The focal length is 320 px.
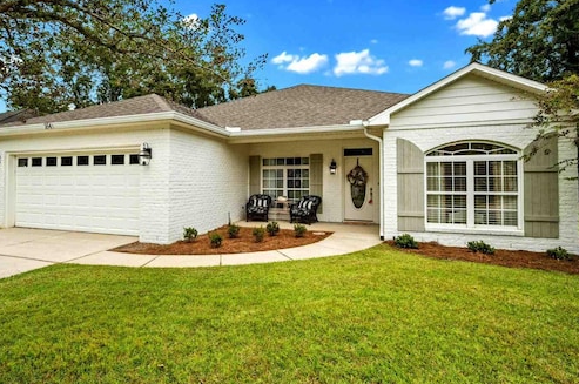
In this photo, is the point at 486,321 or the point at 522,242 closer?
the point at 486,321

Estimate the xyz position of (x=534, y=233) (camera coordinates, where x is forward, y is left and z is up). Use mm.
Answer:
(6886, -4953, -805)

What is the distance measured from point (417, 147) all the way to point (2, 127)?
1113cm

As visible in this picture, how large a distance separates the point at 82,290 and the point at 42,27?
128 inches

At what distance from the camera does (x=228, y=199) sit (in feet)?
32.0

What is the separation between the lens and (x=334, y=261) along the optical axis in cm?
590

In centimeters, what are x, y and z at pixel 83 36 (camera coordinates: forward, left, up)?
(314, 222, 167)

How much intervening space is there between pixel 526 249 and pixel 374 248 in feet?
10.1

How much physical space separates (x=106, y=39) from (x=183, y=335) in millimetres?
3151

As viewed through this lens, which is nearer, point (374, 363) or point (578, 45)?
point (374, 363)

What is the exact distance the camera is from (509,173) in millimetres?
6977

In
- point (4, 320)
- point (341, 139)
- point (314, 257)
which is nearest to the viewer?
point (4, 320)

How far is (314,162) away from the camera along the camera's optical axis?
1048 centimetres

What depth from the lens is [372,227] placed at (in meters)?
9.70

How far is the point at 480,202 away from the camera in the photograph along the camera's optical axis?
23.6 ft

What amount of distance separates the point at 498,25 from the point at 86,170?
2004 centimetres

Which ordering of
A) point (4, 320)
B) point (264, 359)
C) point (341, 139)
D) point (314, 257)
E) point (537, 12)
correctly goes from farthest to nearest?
point (537, 12)
point (341, 139)
point (314, 257)
point (4, 320)
point (264, 359)

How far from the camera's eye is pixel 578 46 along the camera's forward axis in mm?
15705

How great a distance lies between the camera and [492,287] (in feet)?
15.7

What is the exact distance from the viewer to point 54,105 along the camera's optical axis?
310 cm

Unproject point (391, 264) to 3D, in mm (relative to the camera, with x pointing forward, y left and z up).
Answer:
(5721, -1740, -1239)

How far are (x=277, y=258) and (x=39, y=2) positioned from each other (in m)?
4.93

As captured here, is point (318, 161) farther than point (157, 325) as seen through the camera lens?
Yes
